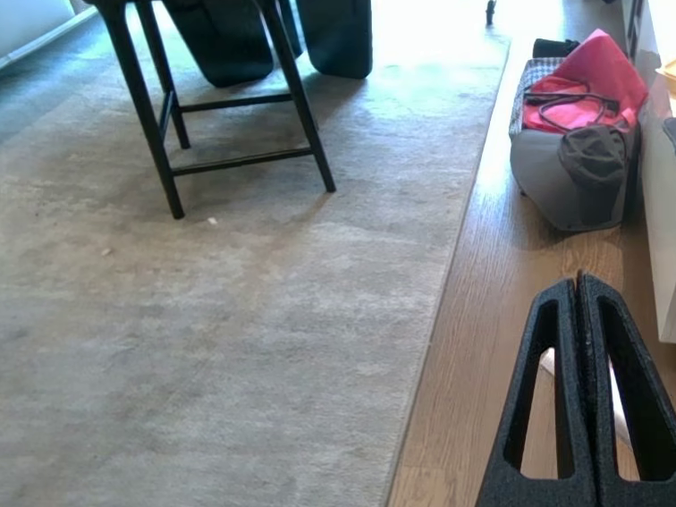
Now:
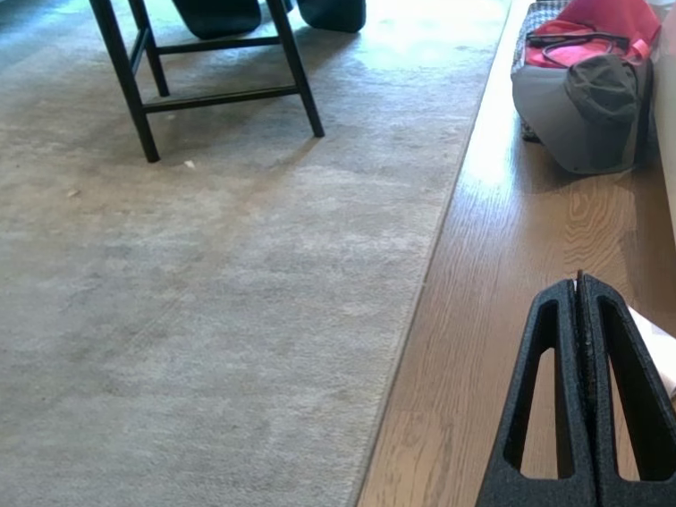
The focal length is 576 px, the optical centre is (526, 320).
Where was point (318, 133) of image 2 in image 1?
[330, 188]
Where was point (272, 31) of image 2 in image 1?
[283, 81]
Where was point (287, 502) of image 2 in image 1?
out of view
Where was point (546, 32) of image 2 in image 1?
[542, 89]
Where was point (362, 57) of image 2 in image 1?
[369, 106]
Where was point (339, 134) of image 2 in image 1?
[349, 189]
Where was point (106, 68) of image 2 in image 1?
[131, 120]
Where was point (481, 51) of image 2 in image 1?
[481, 99]
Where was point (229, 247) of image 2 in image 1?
[252, 306]
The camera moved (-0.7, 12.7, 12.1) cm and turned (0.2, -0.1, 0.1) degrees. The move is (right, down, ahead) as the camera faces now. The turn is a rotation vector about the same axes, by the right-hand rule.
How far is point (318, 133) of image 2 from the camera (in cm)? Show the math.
In image 1: (330, 188)
Lens distortion: small
With the camera's turn undone = (330, 188) rotated by (-0.2, 0.1, -0.1) degrees = (331, 191)
Shift in y = 191 - 133 = 58 px
Pixels from centre = 191 - 320 = -129 px
Depth = (focal length * move down - pixels from centre * move ahead) / shift = (576 * 12.7 - (-129) * 12.1) / 58 = (7315.2 - (-1560.9)) / 58 = 8876.1 / 58 = 153.0 cm
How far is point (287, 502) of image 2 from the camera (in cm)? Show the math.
In image 1: out of view, so can't triangulate
Depth by eye: about 80.1 cm
